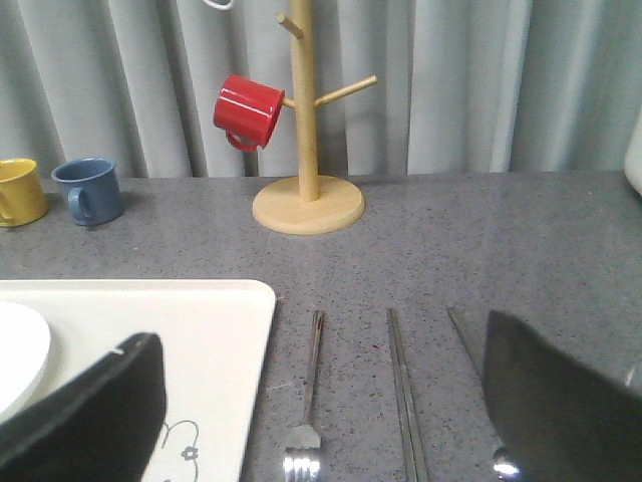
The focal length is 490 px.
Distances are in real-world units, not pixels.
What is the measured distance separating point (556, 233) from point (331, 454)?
38.5 centimetres

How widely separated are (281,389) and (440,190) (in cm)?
39.3

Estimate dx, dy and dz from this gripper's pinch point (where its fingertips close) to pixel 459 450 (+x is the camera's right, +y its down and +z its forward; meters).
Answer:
(0.096, 0.122, 0.231)

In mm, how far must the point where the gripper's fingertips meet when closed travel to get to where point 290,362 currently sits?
319

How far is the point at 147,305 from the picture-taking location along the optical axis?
49.0cm

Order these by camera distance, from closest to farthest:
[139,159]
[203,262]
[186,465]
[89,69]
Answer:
[186,465] → [203,262] → [89,69] → [139,159]

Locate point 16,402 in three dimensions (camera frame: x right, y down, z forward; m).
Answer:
(-0.230, 0.132, 0.381)

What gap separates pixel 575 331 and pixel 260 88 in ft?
1.330

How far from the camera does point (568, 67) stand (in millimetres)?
655

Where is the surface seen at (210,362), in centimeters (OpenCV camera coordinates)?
(-9.2, 11.4, 42.5)

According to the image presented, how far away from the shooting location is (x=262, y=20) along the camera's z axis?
25.40 inches

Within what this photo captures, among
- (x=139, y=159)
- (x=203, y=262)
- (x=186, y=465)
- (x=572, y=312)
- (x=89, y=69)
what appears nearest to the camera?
(x=186, y=465)

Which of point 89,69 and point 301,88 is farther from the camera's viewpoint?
point 89,69

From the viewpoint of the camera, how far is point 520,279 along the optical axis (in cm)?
50.8

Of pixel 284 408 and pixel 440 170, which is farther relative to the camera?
pixel 440 170

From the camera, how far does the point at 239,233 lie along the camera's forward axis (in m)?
0.605

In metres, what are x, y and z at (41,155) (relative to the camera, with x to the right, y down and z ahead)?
(-0.435, -0.117, 0.785)

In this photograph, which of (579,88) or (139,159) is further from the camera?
(139,159)

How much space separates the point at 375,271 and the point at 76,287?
1.022 feet

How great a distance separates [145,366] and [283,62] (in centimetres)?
62.2

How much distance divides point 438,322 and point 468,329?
0.027 meters

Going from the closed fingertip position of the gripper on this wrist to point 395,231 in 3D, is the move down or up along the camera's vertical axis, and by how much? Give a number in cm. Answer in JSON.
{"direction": "up", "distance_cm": 2.9}

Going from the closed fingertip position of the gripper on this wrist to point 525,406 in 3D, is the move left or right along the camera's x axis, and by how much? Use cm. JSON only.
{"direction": "right", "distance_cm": 3.8}

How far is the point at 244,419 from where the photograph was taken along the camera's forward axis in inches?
14.74

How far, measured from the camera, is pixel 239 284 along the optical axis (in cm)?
50.1

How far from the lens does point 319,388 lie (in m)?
0.399

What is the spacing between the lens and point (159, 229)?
619 mm
